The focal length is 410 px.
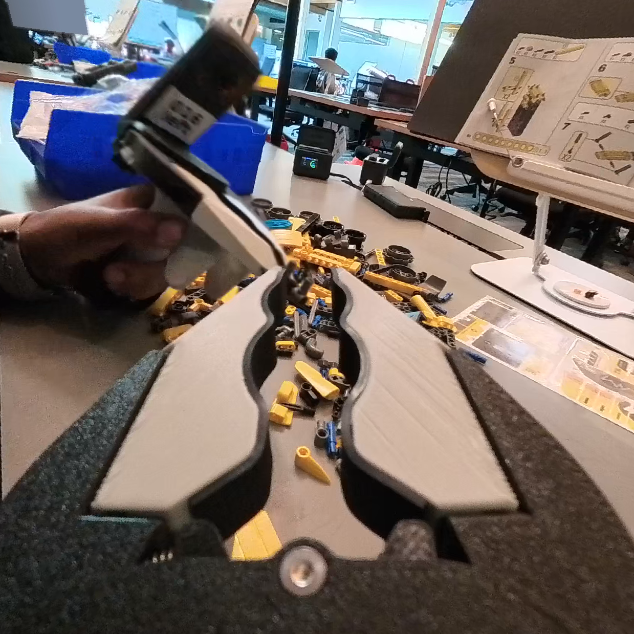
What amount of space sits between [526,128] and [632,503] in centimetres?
36.7

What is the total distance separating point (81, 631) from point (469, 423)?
6.6 centimetres

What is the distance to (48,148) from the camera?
0.442m

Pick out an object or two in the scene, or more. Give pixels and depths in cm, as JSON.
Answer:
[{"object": "sticker sheet", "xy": [567, 379], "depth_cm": 34.8}, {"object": "white stand", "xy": [593, 191], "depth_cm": 38.9}]

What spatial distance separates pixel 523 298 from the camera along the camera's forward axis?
0.478 m

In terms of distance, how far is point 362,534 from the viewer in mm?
196

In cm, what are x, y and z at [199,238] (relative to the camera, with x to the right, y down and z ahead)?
(-6.9, -4.7, 24.1)

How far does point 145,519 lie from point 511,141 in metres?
0.501

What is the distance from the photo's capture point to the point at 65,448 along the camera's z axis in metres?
0.072

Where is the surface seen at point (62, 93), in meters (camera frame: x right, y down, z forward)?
(-0.364, -0.319, 0.582)

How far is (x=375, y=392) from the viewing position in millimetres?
85

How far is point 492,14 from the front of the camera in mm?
483

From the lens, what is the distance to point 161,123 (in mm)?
286

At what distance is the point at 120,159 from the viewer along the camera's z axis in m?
0.300
